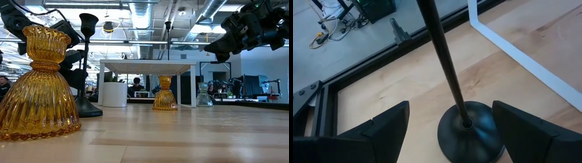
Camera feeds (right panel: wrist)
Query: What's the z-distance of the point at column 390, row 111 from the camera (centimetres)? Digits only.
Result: 8.6
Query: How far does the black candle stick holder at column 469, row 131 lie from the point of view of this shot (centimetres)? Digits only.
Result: 14.2
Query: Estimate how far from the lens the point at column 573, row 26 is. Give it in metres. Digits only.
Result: 0.202
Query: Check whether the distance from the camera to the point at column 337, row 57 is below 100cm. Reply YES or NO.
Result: NO
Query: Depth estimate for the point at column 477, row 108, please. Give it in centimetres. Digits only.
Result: 15.9
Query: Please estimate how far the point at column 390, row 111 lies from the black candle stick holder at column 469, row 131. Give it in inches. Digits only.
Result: 3.4
